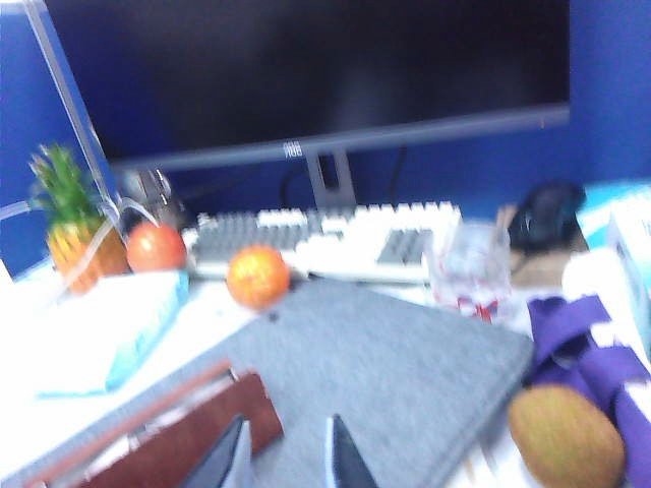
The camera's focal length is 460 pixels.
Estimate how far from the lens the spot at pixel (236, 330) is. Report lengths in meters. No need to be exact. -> 0.49 meters
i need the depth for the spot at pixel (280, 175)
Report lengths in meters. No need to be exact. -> 0.77 meters
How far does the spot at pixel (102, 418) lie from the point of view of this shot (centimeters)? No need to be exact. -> 41 centimeters
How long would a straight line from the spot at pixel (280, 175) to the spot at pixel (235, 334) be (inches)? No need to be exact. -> 14 inches
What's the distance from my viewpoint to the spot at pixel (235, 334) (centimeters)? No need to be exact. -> 48 centimeters
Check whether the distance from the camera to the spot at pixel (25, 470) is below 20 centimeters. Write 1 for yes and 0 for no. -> 0
